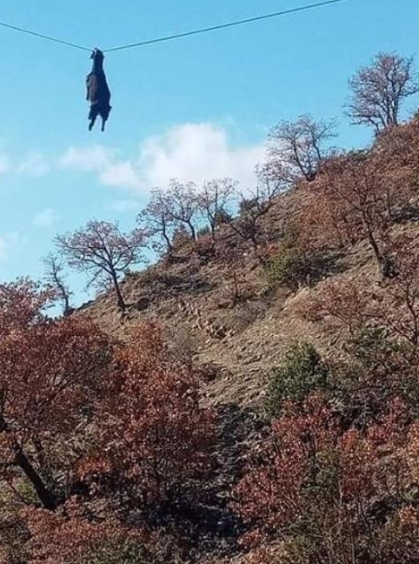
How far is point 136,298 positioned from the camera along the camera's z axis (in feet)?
137

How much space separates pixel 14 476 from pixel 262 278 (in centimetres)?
1928

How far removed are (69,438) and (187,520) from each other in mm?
5775

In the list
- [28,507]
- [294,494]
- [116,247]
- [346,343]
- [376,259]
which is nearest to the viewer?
[294,494]

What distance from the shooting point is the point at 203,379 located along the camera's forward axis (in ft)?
82.9

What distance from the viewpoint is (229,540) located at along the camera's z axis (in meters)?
15.0

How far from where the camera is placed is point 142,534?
15.1 meters

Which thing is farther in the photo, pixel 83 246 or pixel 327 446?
pixel 83 246

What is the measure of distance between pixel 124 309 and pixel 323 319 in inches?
732

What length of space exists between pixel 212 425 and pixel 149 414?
1844 millimetres

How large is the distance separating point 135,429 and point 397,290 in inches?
457

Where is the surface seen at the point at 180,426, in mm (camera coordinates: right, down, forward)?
(-724, 3594, 16466)

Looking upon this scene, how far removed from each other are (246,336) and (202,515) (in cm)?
1303

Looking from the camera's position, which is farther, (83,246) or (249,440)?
(83,246)

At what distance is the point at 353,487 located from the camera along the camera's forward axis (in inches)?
418

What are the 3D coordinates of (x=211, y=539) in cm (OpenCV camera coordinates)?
(5, 588, 1529)

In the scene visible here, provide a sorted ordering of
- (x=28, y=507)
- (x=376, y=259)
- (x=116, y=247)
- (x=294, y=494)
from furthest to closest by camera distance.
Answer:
(x=116, y=247)
(x=376, y=259)
(x=28, y=507)
(x=294, y=494)

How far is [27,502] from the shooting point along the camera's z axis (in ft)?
63.2

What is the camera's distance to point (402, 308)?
22.1 m

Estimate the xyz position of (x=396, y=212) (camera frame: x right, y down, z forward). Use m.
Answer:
(9.07, -3.35, 31.68)

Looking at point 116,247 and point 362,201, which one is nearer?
point 362,201

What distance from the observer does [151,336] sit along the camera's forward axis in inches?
904

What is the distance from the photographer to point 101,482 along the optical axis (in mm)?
18348
